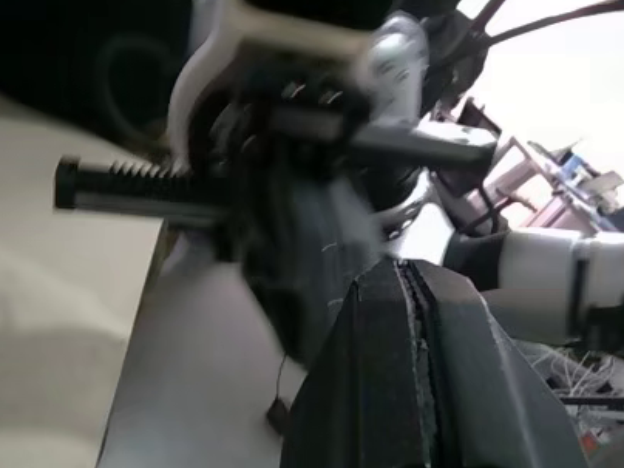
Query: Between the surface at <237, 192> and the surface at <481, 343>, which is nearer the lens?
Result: The surface at <481, 343>.
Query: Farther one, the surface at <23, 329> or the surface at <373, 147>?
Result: The surface at <23, 329>.
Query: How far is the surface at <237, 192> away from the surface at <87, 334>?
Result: 25.1 centimeters.
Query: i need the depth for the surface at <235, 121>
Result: 16.0 centimeters.
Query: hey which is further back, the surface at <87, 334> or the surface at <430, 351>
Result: The surface at <87, 334>.
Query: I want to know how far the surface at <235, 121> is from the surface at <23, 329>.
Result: 24.5 centimeters.
